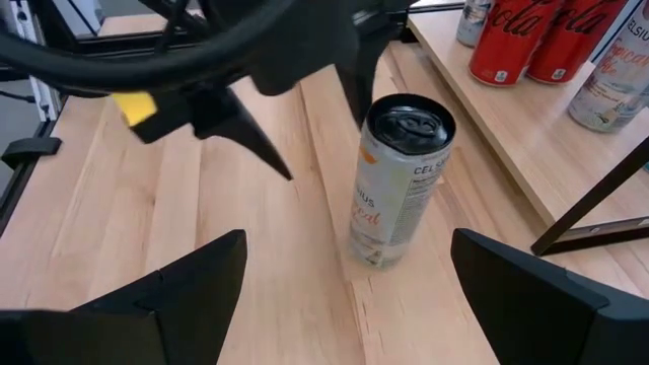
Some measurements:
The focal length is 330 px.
To line the gripper up with the red can near (519,18), it needs to move 194 mm right.
The distance separating the shelf board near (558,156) from the fingertips is 324 mm.
The gripper's remaining advance to be level with the red can near (519,18) is 278 mm.
In the wrist camera image, pointing straight at the red can near (519,18) requires the gripper to move up.
